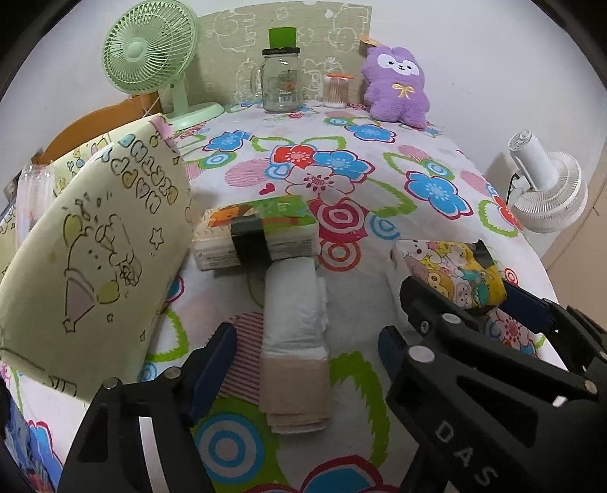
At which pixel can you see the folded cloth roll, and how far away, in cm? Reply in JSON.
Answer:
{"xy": [294, 334], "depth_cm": 10.8}

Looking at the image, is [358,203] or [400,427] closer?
[400,427]

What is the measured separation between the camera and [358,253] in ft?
0.53

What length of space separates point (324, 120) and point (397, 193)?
0.24m

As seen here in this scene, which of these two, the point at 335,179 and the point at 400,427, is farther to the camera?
the point at 335,179

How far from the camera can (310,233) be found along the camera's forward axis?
0.419 ft

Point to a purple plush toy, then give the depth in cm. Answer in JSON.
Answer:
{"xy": [397, 85], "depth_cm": 32.7}

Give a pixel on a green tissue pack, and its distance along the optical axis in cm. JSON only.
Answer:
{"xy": [258, 231], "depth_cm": 12.2}

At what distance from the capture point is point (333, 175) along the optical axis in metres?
0.23

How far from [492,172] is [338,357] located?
2.666 feet

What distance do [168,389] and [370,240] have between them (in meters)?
0.15

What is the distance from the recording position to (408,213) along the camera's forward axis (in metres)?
0.19

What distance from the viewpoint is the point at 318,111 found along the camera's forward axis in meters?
0.40

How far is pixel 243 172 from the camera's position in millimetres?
232

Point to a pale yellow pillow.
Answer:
[95,250]

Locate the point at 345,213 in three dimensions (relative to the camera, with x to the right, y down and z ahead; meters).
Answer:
(0.032, -0.043, 0.188)

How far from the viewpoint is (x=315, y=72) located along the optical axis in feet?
1.38

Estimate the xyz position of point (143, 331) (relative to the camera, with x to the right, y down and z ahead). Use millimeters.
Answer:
(-91, 37, 105)

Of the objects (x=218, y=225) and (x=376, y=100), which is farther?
(x=376, y=100)

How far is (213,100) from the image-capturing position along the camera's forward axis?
476 mm

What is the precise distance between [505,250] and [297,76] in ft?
1.44
